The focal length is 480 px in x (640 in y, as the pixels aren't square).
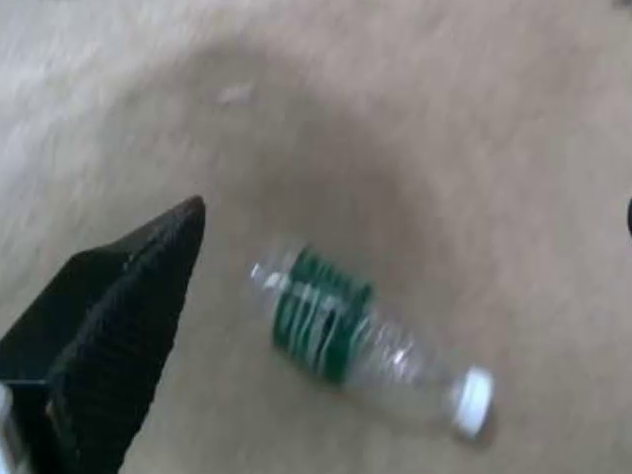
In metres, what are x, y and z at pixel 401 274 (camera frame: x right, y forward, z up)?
(0.073, 0.409, -0.024)

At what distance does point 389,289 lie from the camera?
40.3cm

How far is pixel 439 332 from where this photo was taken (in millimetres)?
382

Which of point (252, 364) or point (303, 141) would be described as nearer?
point (252, 364)

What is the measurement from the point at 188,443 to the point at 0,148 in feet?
1.024

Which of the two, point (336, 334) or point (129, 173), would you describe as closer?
point (336, 334)

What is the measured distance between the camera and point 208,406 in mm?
370

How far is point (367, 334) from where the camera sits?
0.358 m

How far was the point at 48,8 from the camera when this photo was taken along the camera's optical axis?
0.608m

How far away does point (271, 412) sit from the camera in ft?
1.192

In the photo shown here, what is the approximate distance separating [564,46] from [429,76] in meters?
0.171

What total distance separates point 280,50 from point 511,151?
0.879 ft

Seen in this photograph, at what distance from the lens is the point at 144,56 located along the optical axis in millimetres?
559

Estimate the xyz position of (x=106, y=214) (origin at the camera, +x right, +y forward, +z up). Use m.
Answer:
(-0.185, 0.457, 0.015)

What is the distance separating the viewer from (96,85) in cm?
53.9

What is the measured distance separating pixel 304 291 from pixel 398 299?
0.089m

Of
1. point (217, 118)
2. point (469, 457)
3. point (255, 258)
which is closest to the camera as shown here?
point (469, 457)

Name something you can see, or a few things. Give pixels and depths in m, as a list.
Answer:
- bottle (361, 341): 0.355 m
